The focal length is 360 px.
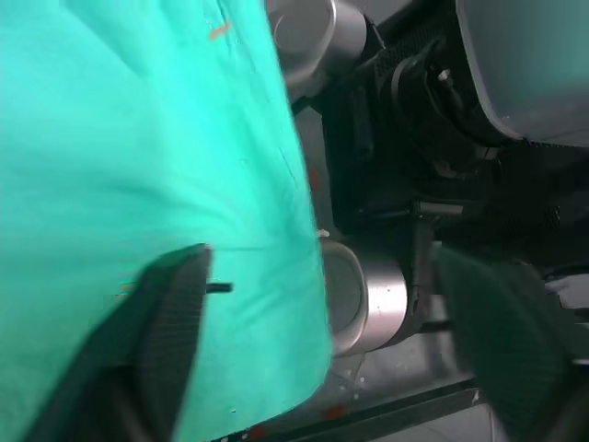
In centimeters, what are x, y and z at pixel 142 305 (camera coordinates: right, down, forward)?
(-2.9, 1.6, 7.0)

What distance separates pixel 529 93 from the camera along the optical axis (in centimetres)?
14.3

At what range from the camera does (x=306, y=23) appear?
0.318m

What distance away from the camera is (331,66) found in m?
0.323

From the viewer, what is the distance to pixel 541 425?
0.067 metres

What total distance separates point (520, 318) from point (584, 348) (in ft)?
0.037

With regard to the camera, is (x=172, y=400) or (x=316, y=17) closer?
(x=172, y=400)

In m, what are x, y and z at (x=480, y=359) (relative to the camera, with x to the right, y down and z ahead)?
(0.044, 0.032, 0.084)

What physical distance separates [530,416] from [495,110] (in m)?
0.139

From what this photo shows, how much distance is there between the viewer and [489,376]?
81 millimetres

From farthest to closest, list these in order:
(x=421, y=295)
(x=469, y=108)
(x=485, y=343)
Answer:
(x=421, y=295)
(x=469, y=108)
(x=485, y=343)

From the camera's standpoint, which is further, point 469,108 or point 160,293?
point 469,108

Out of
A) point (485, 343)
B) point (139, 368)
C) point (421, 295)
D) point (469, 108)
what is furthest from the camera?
point (421, 295)

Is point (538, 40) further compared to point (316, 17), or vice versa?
point (316, 17)

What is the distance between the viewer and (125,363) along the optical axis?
2.40 inches

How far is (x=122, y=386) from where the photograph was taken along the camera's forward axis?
0.060m

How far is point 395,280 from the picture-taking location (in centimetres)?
25.6

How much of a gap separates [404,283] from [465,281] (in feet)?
0.583

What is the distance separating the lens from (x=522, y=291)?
0.074 metres

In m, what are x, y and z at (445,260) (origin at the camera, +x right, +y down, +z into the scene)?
(0.043, 0.011, 0.102)

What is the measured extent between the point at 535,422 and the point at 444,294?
4.1 centimetres

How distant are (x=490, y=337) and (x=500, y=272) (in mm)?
15
